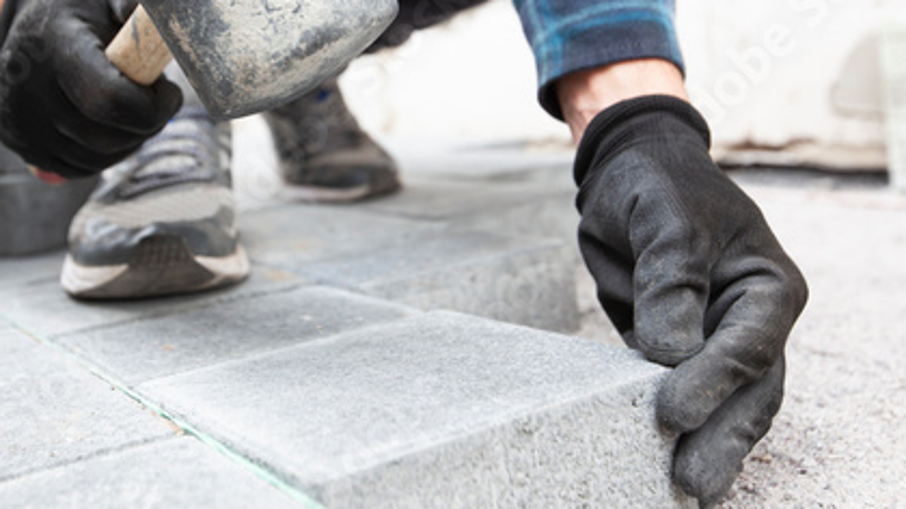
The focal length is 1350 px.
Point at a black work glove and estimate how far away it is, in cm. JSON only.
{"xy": [687, 279], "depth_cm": 60.9}
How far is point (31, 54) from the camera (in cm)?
70.4
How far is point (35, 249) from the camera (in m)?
1.01
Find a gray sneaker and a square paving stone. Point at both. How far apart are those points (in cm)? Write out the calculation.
Gray sneaker: pixel (160, 218), depth ≈ 79.1 cm
Square paving stone: pixel (225, 331), depth ≈ 71.3 cm
Gap across the image ≈ 7.1 cm
Depth gap = 79.1 − 71.3 = 7.8 cm
Straight-line distance = √(gap across the image² + depth gap²) = √(7.1² + 7.8²) = 10.5 cm
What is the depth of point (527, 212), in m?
1.01
